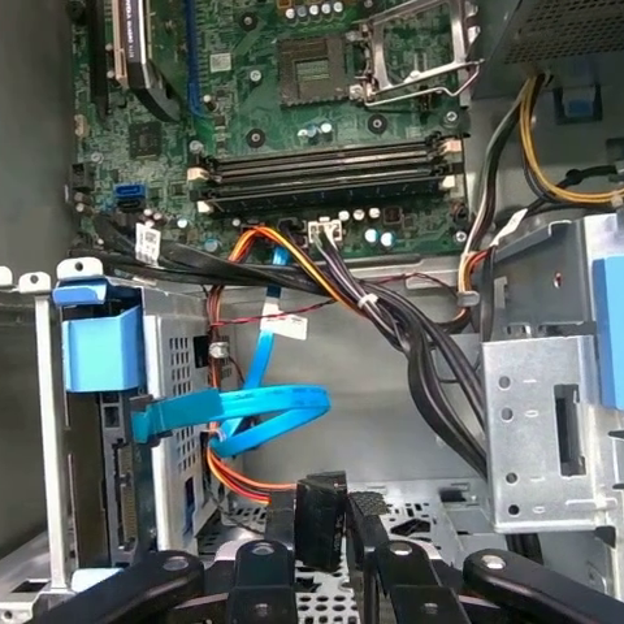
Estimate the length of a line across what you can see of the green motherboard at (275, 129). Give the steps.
Actual size ≈ 24.5 cm
Opposite edges: (76, 129), (466, 129)
Apparent size = 466 - 76 = 390 px
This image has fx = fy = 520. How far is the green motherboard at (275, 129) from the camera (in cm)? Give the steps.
Depth = focal length * actual size / apparent size = 520 * 24.5 / 390 = 32.7 cm
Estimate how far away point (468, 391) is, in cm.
21.5
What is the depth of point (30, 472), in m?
0.27
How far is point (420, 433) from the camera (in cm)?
32.4
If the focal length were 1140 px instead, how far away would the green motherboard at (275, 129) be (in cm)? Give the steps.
Depth = focal length * actual size / apparent size = 1140 * 24.5 / 390 = 71.6 cm
